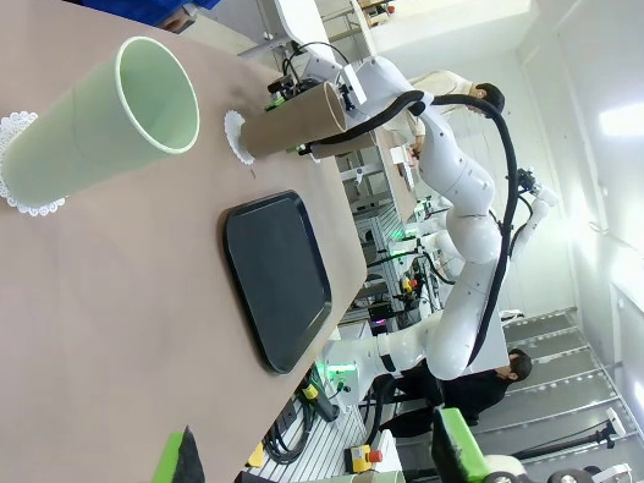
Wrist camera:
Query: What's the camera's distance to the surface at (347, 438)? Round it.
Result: About 124 centimetres.
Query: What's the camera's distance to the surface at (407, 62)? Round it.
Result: About 438 centimetres.
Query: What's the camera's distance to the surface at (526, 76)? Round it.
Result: About 446 centimetres.
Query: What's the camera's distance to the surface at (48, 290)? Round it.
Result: About 32 centimetres.
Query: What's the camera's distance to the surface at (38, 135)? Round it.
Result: About 27 centimetres.
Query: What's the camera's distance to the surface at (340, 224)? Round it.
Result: About 119 centimetres.
